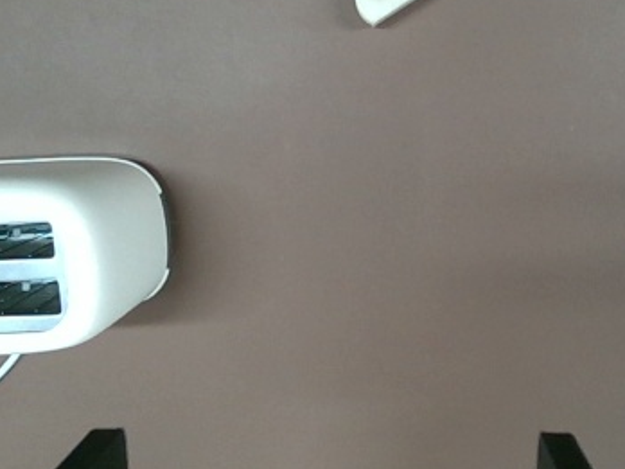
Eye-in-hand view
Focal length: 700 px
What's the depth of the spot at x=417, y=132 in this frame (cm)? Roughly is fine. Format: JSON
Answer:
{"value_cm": 62}
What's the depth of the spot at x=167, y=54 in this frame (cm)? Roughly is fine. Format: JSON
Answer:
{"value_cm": 63}
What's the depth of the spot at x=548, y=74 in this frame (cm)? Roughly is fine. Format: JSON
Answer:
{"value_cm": 60}
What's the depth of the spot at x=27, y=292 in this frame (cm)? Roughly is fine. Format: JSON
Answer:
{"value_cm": 57}
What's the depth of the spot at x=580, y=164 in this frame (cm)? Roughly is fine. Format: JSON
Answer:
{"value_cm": 61}
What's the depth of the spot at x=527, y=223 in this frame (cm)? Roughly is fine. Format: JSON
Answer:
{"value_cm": 62}
